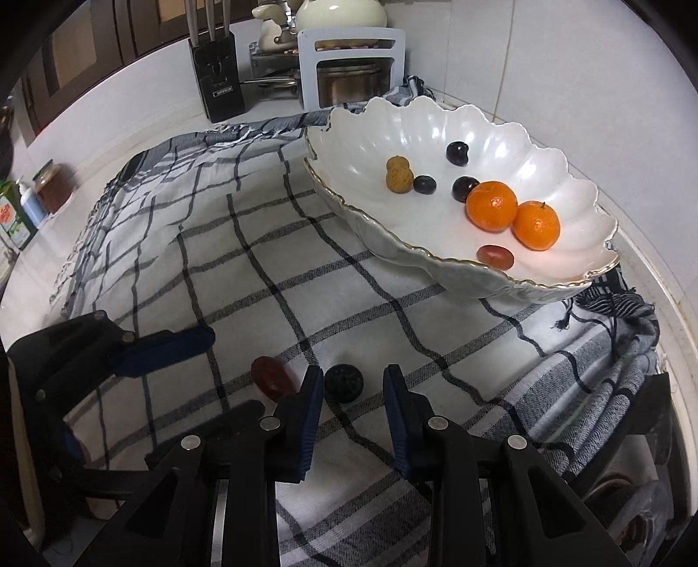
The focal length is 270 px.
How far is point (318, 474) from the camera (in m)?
0.120
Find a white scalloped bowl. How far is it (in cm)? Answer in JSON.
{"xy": [427, 233], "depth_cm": 20.8}
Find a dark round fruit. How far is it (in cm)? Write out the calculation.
Pixel: (343, 380)
Opposite edges: (343, 363), (343, 403)
Apparent size = 403 - 363 = 40 px
Actual size ≈ 2.2 cm
Distance from the camera = focal length · actual size / apparent size = 270 · 2.2 / 40 = 14.8 cm
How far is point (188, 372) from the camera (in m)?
0.153
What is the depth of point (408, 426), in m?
0.079
